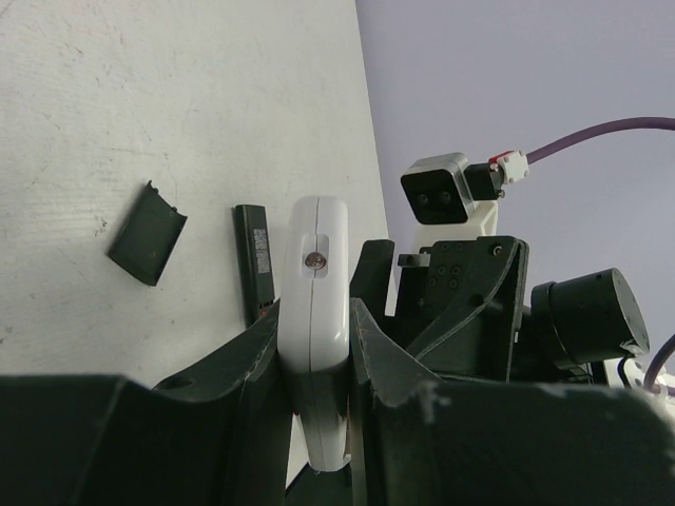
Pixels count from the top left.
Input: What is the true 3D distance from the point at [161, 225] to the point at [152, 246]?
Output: Best guess: 0.7 inches.
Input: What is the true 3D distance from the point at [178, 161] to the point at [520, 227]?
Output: Best guess: 25.3 inches.
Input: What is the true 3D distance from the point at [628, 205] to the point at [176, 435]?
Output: Best guess: 32.9 inches.
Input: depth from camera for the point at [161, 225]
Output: Estimated at 11.3 inches.
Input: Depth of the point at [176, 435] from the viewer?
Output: Estimated at 1.2 inches.
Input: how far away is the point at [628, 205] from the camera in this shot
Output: Roughly 27.2 inches.
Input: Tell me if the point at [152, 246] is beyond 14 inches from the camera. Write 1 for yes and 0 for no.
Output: 0
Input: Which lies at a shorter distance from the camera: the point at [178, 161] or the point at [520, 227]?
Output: The point at [178, 161].
